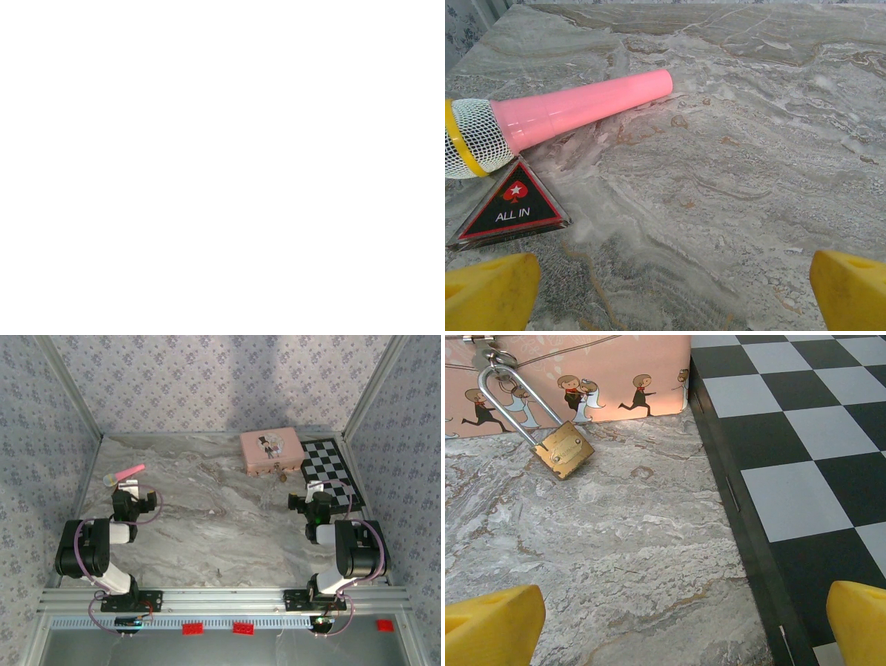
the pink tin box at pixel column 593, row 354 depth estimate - 175 mm
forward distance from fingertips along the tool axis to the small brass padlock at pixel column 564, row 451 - 103 mm
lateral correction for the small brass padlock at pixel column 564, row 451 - left: 75 mm
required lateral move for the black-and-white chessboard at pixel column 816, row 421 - right
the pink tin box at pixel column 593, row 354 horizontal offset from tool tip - left: 55 mm
